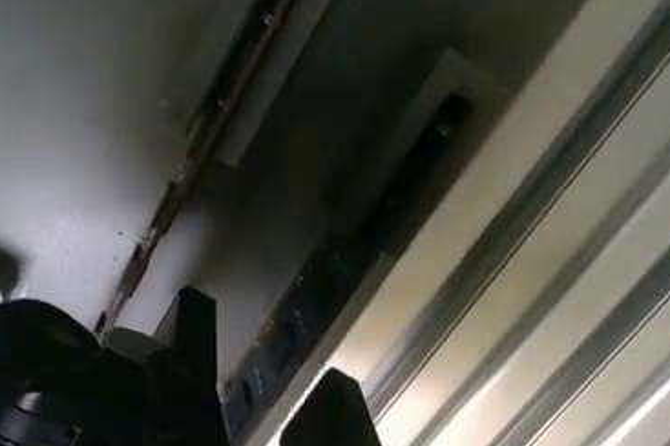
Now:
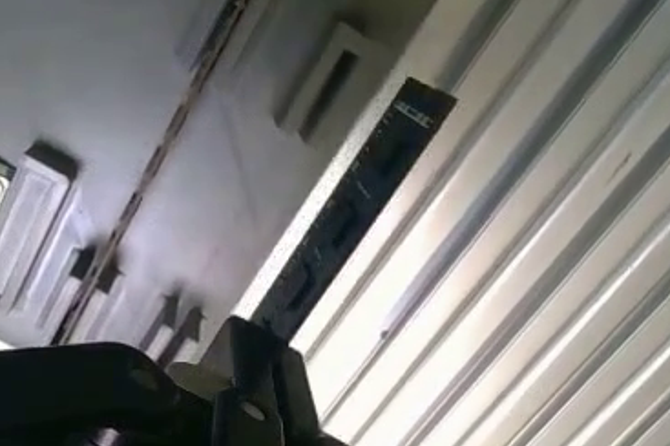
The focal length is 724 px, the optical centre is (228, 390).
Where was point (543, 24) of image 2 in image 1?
out of view
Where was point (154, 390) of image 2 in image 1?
on the gripper
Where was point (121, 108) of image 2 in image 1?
[82, 183]
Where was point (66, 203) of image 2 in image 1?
hidden
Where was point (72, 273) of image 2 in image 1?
hidden
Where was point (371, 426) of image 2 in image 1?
out of view
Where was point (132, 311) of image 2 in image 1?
out of view
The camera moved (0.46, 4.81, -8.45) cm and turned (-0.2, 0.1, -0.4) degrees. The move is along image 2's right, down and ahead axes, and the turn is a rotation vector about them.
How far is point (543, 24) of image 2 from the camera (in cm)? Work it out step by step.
In image 1: out of view, so can't triangulate
Depth by eye ≈ 23.1 cm
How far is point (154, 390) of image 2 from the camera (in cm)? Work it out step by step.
In image 1: it moves with the camera, so can't triangulate
Depth by eye ≈ 10.9 cm
